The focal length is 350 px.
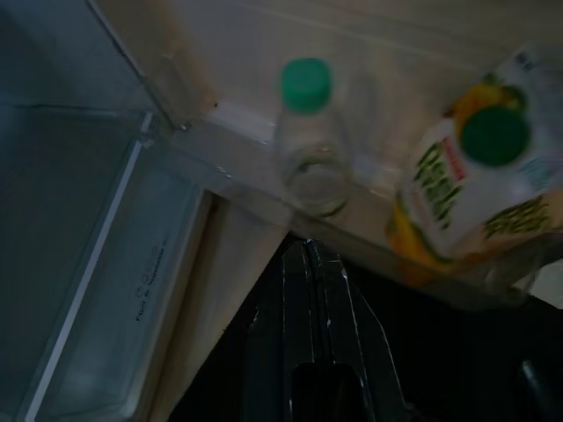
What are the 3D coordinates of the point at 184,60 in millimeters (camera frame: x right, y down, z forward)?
(-104, -162, 369)

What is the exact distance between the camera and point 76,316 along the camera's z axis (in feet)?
1.495

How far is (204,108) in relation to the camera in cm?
43.6

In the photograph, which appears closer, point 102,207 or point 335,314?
point 335,314

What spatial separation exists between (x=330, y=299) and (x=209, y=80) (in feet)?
1.230

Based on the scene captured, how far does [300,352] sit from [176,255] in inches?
25.29

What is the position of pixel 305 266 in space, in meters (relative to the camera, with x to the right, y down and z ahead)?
(0.006, 0.013, 0.086)

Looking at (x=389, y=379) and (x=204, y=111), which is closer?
(x=389, y=379)

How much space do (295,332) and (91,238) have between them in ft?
1.632

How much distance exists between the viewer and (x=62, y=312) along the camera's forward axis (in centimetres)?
46.1

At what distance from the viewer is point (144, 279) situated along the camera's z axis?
617 millimetres

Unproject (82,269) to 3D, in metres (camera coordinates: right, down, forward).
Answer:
(-0.273, 0.076, 0.475)

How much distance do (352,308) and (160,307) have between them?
0.650 m

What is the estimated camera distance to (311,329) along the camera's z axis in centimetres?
7.3

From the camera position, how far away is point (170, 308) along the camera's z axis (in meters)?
0.678

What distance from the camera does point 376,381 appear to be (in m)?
0.063

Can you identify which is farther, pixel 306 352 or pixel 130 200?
pixel 130 200

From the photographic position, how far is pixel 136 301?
0.609 metres

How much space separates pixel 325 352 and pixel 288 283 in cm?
1.9

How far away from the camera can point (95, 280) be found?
478mm
